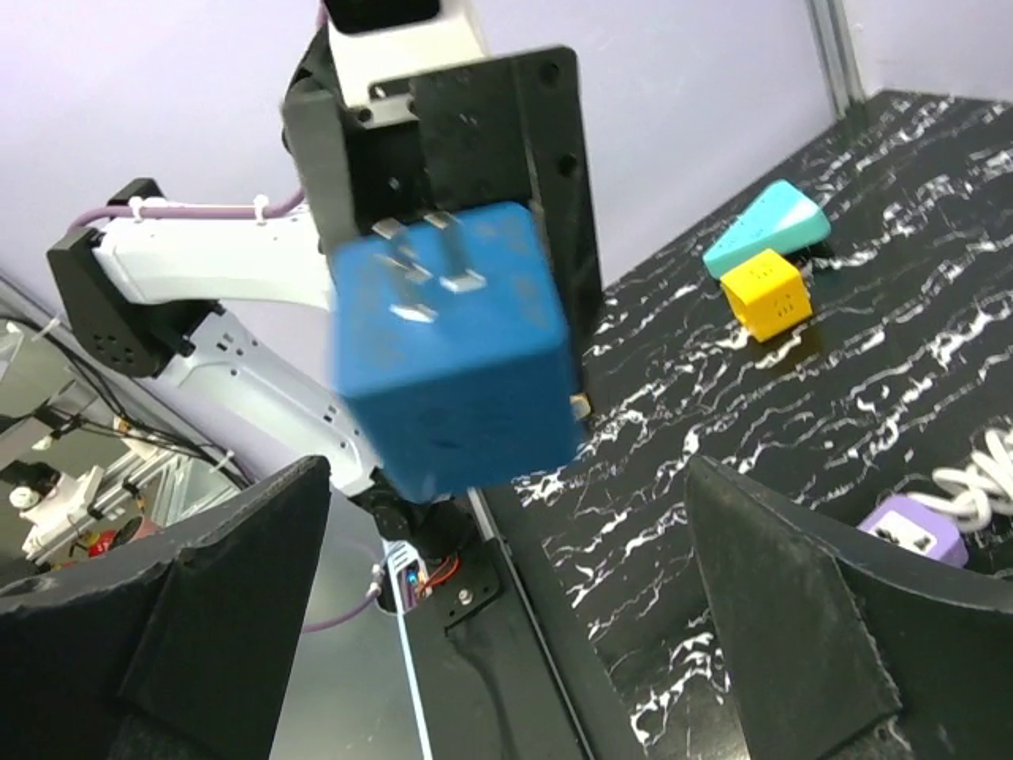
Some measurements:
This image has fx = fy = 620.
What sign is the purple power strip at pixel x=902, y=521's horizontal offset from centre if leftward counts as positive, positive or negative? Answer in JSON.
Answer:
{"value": "negative"}
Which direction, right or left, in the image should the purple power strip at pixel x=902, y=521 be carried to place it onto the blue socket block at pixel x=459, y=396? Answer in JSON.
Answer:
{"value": "left"}
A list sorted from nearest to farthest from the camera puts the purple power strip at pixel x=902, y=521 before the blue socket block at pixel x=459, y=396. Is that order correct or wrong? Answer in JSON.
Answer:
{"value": "wrong"}
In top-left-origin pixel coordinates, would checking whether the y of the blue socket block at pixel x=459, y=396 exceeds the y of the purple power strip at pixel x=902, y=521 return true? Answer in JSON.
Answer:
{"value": "no"}
